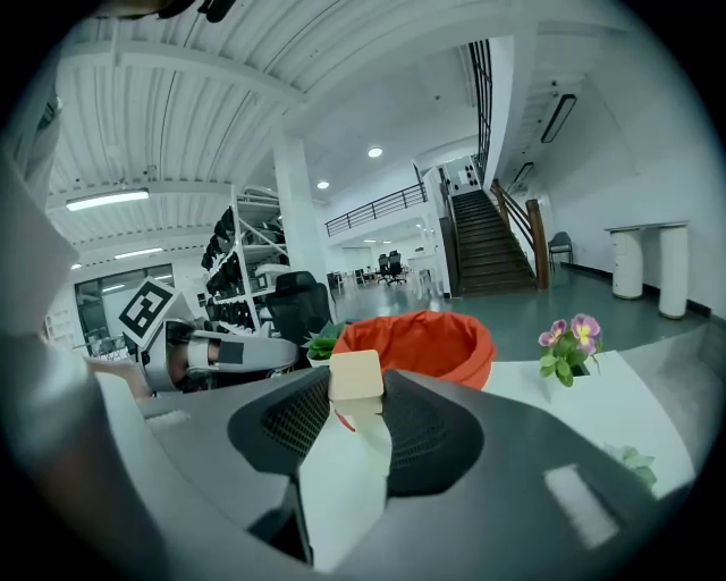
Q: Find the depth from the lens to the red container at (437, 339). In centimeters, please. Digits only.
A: 24.9
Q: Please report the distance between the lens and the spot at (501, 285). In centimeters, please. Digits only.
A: 217.7
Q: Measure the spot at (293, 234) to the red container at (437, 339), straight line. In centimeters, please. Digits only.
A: 152.5
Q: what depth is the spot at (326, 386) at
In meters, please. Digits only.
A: 0.100
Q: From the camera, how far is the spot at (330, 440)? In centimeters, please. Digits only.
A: 24.1
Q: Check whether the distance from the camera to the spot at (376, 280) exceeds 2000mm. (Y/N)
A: Y.
